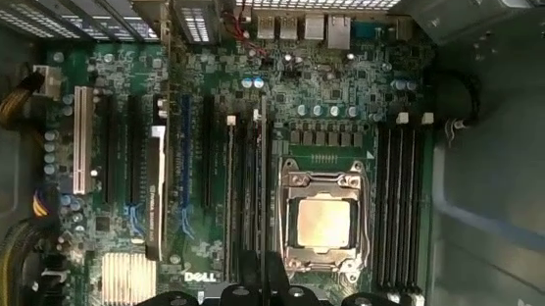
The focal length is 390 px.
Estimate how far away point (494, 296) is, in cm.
24.3
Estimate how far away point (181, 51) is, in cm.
28.6
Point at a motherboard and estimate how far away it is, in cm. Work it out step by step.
Location: (190, 157)
Opposite edges: (59, 189), (431, 157)
Size in pixels = sqrt((431 - 59)**2 + (189 - 157)**2) = 373 px
Actual size ~ 30.9 cm
Distance from the camera = focal length * actual size / size in pixels = 390 * 30.9 / 373 = 32.3 cm
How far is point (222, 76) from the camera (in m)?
0.318
